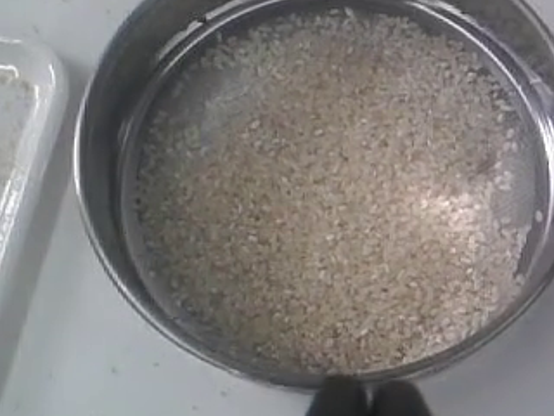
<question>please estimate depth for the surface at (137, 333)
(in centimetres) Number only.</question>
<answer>37.9</answer>
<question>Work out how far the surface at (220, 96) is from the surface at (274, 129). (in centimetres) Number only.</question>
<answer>3.1</answer>
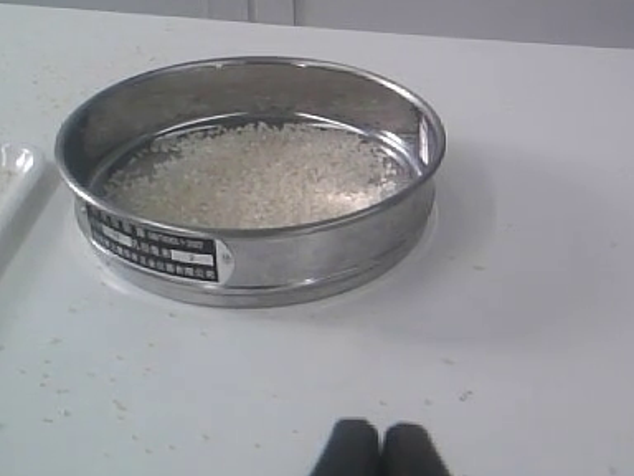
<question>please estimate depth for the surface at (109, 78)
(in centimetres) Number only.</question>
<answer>63.3</answer>
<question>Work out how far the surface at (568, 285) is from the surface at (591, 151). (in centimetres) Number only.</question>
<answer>14.9</answer>
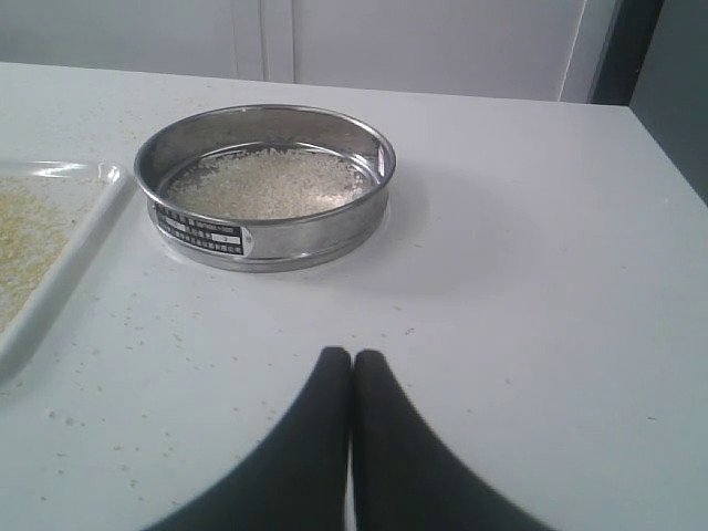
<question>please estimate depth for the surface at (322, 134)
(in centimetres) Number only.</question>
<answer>53.2</answer>
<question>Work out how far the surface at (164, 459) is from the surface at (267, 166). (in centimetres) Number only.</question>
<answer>30.3</answer>
